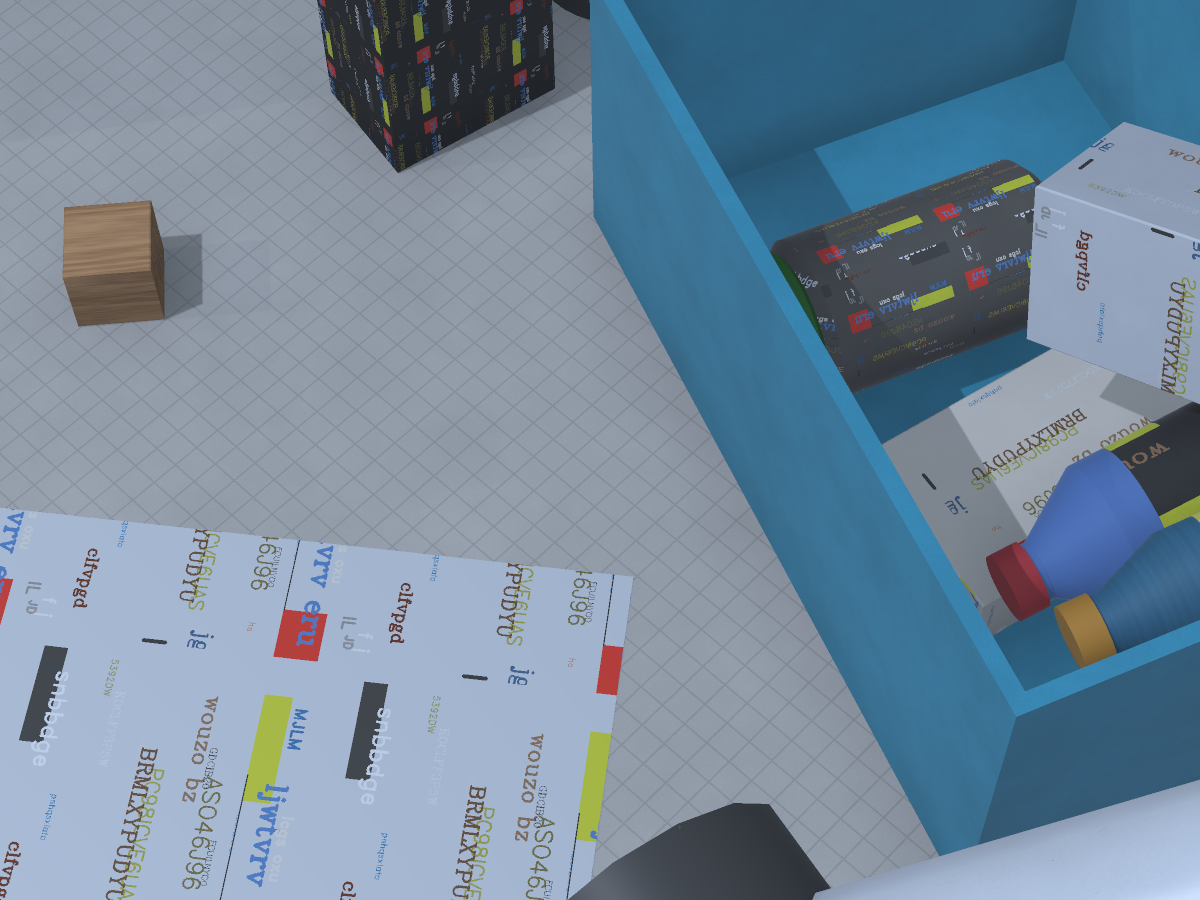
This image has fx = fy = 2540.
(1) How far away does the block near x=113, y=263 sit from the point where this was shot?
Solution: around 116.2 cm
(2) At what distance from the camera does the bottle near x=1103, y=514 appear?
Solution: around 101.9 cm
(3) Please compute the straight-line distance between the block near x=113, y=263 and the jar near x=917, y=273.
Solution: around 36.5 cm
